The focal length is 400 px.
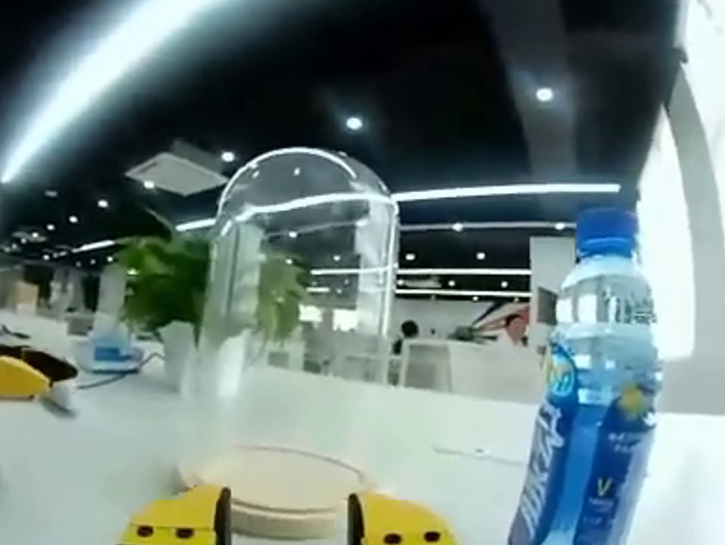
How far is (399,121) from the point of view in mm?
3226

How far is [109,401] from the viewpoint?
472 millimetres

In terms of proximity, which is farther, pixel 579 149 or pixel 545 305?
pixel 545 305

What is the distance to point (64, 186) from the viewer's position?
155.01 inches

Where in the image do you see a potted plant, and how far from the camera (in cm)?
[168, 290], 56.9 cm

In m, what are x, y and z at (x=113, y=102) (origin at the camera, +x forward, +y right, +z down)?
(2.787, -2.111, -1.576)

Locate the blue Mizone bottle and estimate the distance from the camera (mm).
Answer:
(586, 412), 156 mm

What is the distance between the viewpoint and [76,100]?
100.94 inches

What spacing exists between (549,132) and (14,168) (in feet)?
18.882

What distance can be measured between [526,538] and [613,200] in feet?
15.958

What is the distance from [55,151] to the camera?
10.655 feet

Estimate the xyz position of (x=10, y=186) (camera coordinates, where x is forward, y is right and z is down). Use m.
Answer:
(3.658, -4.569, -1.284)

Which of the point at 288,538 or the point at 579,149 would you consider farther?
the point at 579,149

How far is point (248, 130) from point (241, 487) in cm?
360.0

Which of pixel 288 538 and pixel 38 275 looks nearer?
pixel 288 538

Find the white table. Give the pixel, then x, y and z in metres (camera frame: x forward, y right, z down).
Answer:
[51,534], at (0.129, -0.162, 0.142)

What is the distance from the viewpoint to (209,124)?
327.9cm

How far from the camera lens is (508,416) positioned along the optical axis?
0.795m

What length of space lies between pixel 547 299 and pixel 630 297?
4.217 metres

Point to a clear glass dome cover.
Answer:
(301, 318)

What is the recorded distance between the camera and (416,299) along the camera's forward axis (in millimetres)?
5432
